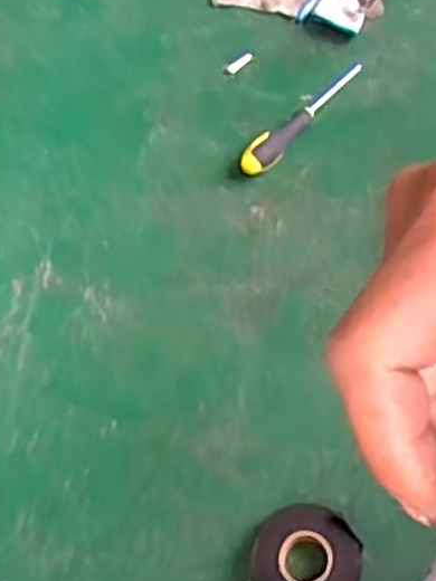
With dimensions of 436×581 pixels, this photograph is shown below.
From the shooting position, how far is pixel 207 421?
794 mm

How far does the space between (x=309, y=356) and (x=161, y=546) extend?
21.2 centimetres

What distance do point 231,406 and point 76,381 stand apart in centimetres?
15.8

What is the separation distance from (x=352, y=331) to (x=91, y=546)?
0.621 m

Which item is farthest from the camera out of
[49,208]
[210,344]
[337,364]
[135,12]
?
[135,12]

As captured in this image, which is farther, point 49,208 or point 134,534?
point 49,208

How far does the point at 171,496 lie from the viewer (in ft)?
2.501

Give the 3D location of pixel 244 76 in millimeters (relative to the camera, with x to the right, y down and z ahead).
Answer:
(31, -257, 982)

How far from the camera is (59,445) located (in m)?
0.801

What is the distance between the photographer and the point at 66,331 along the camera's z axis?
868 millimetres

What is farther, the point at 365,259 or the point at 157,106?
the point at 157,106

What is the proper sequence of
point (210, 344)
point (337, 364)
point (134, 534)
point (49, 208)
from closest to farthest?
point (337, 364) → point (134, 534) → point (210, 344) → point (49, 208)

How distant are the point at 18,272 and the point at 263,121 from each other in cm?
32.6

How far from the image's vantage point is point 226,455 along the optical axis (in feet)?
2.529

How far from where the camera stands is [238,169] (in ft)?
3.032

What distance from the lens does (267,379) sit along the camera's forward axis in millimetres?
797

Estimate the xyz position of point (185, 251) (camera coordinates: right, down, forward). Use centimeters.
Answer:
(-3.5, -4.2, 88.8)

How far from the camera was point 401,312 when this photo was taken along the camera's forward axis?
0.178 metres

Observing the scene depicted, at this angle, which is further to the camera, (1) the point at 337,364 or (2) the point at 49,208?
(2) the point at 49,208

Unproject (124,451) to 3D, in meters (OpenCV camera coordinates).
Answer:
(-0.086, 0.149, 0.789)

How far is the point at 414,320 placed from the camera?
6.95 inches

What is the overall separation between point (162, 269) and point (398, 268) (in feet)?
2.335

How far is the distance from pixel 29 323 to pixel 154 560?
0.916 ft
